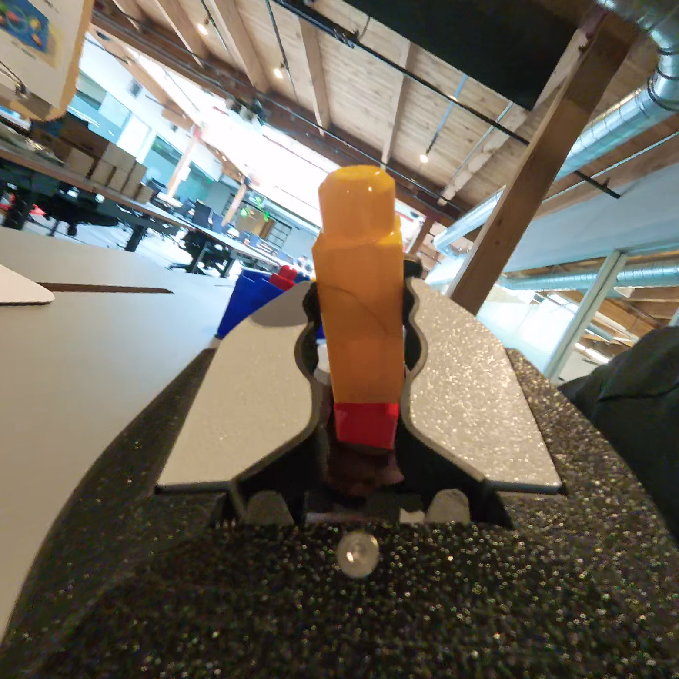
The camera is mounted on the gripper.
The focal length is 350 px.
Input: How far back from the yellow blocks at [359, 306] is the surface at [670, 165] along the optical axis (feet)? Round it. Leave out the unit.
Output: 8
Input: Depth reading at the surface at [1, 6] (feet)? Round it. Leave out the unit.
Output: 1
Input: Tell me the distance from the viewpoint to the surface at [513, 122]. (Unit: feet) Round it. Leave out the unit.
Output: 11
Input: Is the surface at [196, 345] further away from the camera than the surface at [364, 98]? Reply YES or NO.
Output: NO
